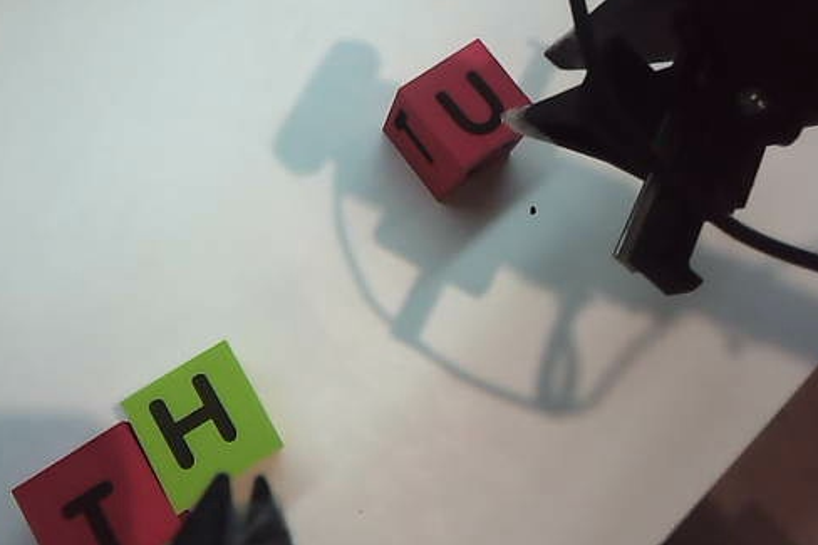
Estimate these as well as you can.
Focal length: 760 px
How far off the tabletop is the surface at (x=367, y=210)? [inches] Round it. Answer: 0 in
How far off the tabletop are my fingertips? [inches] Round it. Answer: 11 in
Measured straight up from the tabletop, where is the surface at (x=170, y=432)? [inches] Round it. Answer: 2 in
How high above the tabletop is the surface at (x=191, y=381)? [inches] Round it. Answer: 2 in
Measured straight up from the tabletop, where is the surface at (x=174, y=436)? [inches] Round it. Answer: 2 in
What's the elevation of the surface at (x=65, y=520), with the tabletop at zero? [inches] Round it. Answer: 2 in
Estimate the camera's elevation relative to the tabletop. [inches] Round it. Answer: 15 in
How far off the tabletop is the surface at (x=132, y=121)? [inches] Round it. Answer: 0 in
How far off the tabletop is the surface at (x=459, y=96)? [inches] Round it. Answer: 2 in
